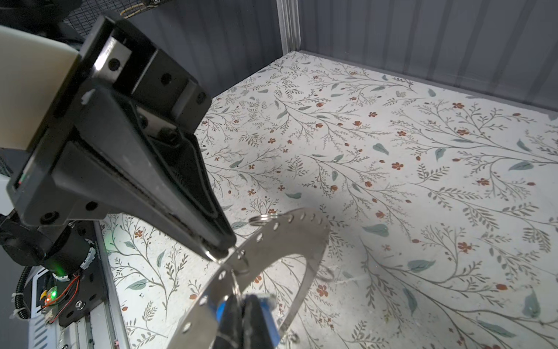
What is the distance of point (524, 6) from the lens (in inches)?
17.90

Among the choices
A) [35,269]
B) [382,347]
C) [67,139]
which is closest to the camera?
[67,139]

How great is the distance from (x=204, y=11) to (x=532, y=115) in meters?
0.70

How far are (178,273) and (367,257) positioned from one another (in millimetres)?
271

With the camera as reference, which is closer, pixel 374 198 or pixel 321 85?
pixel 374 198

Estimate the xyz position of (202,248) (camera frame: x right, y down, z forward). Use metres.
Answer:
(-0.031, 0.028, 0.096)

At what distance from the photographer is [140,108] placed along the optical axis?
11.1cm

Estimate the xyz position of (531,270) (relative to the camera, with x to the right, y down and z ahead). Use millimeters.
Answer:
(274, 99, 321)

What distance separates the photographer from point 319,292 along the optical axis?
327 mm

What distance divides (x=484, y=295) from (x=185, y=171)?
34.8 cm

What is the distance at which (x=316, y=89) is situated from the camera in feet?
2.12

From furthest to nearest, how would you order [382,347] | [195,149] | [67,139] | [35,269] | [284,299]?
[35,269], [284,299], [382,347], [195,149], [67,139]

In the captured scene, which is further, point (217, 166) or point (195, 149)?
point (217, 166)

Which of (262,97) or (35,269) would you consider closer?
(35,269)

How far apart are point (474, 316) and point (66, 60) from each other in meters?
0.40

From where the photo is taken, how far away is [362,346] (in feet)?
0.94

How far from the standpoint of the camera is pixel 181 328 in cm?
9.6

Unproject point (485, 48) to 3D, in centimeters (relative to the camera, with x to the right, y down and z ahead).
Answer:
(38.1, -22.2, 52.0)

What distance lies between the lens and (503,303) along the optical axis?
11.92 inches

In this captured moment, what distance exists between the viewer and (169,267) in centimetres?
37.2

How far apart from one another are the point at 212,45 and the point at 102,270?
59.0 cm

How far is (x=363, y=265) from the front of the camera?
1.125 feet

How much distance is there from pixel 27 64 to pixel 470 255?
0.43 m
